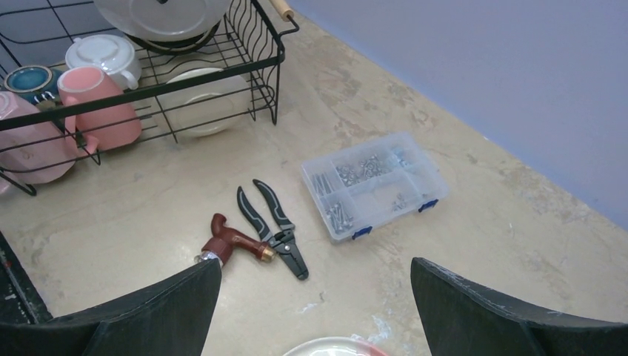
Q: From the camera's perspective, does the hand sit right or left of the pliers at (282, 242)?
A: Right
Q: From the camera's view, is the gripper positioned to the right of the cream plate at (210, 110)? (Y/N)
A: Y
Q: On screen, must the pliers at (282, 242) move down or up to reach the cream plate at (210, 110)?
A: Up
